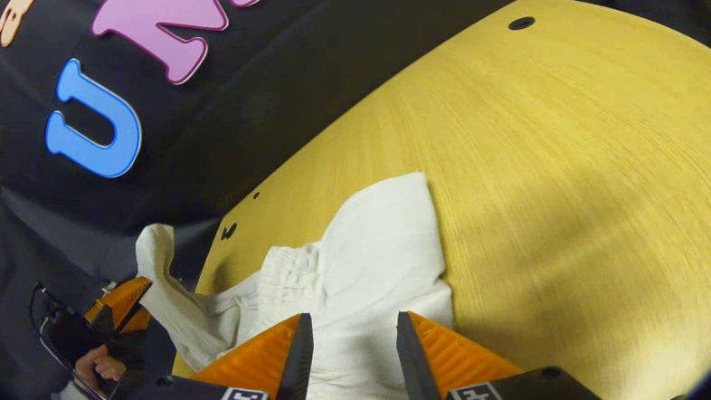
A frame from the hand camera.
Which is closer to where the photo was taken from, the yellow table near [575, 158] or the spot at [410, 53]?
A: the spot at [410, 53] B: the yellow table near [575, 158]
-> B
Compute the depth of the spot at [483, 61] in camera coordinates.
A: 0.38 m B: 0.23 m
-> A
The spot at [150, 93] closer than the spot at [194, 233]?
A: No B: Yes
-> B
